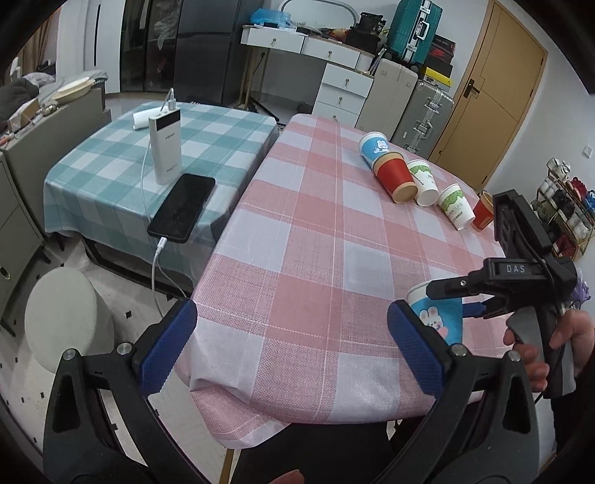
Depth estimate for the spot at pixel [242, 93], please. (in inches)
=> 68.2
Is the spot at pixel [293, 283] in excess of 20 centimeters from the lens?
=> yes
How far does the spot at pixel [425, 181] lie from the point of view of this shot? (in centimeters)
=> 40.1
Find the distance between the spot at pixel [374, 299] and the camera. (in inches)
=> 9.9
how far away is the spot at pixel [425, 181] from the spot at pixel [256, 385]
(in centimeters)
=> 45.3
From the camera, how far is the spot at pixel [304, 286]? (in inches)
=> 9.6
